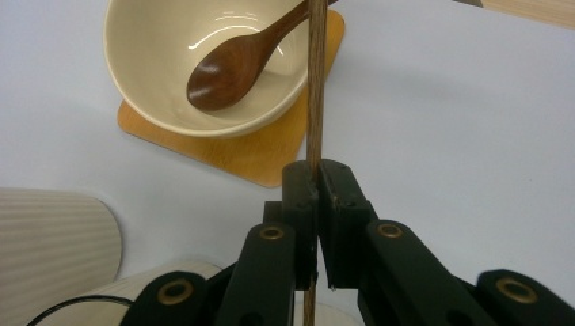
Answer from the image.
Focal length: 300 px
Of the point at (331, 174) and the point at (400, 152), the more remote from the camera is the point at (400, 152).
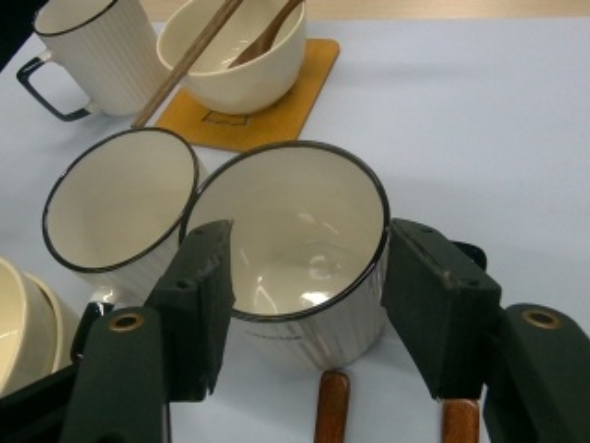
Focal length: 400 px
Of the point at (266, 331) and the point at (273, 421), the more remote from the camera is the point at (273, 421).
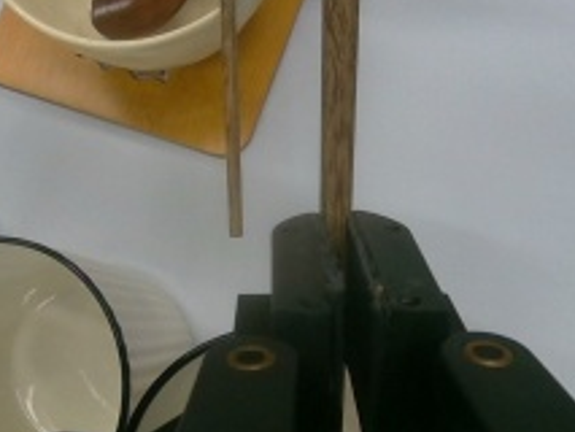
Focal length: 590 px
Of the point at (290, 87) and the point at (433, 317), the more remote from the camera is the point at (290, 87).
